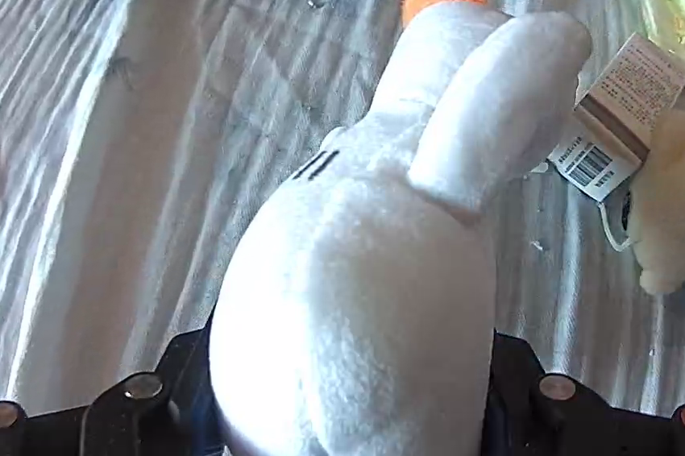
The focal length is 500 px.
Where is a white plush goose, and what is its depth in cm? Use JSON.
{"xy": [371, 291], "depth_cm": 6.5}
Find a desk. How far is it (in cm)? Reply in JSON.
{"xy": [25, 122], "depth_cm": 16.8}
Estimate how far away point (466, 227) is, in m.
0.076
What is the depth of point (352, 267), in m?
0.066
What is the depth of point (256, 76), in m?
0.180
